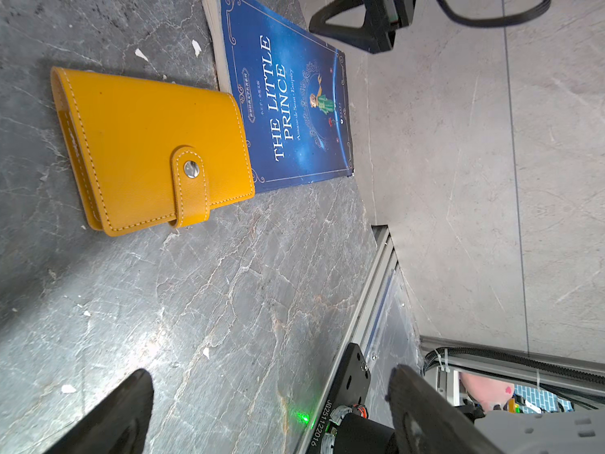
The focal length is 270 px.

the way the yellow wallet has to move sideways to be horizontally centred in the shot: right.
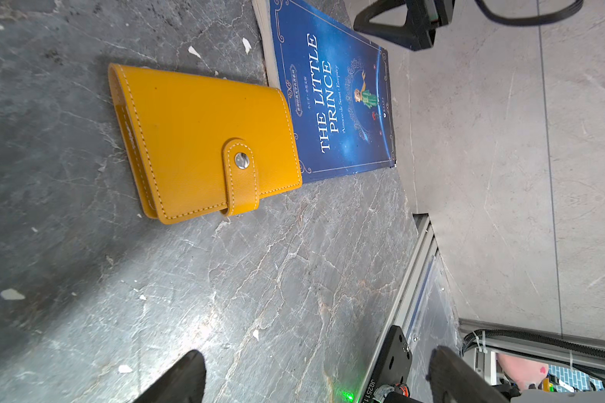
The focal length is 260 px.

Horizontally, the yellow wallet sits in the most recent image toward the left.
